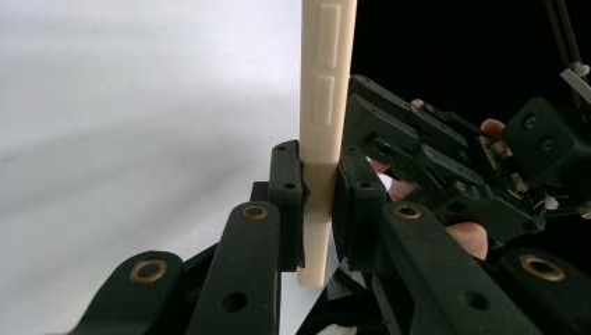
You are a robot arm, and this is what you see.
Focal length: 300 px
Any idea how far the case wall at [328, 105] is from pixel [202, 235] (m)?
About 0.155 m
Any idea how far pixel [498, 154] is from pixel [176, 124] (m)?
About 0.209 m
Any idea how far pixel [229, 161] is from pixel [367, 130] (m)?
About 0.131 m
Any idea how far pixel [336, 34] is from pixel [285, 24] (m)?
About 0.320 m
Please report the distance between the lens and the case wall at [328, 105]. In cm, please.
About 8.7 cm
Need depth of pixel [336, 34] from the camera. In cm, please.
About 7.7 cm
